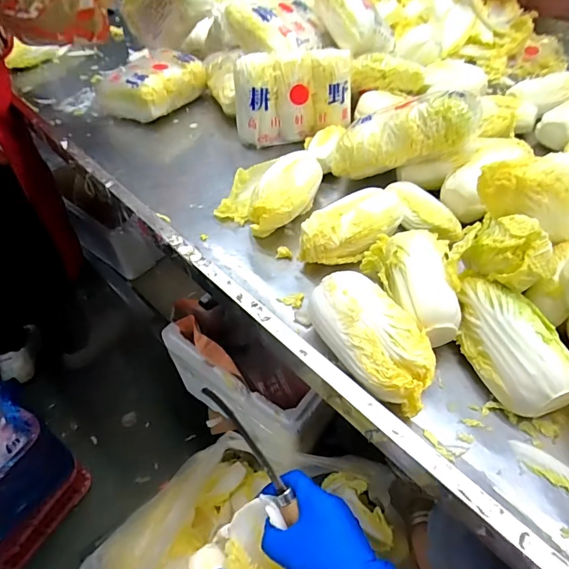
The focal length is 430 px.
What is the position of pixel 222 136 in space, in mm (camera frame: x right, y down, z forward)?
(-111, -268, 786)

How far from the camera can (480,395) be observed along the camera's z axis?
0.419 m

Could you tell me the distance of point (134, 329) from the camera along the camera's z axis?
4.428 ft

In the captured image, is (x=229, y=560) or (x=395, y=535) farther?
(x=395, y=535)

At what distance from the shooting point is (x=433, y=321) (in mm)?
409

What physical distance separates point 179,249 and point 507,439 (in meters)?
0.409

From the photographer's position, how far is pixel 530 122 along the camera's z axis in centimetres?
73.5

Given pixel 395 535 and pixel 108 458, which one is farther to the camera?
pixel 108 458

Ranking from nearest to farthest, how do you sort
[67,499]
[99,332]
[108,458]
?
1. [67,499]
2. [108,458]
3. [99,332]

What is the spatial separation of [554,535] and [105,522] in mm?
1072

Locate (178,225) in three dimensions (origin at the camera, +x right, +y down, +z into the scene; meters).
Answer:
(-0.147, -0.082, 0.602)

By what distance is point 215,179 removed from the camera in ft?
2.247

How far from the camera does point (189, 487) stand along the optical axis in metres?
0.878

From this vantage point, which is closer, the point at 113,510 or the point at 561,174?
the point at 561,174

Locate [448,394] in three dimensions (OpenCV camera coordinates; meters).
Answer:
(0.162, 0.109, 0.424)

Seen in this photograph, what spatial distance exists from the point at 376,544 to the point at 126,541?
0.472 metres

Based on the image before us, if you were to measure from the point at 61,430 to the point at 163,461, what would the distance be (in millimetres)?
326

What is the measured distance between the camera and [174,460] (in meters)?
1.173

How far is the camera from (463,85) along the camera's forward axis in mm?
799

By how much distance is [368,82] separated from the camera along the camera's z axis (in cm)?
74.9

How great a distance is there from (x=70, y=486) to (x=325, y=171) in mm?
1011

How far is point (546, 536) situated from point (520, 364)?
135 mm

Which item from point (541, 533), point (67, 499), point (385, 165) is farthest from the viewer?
point (67, 499)
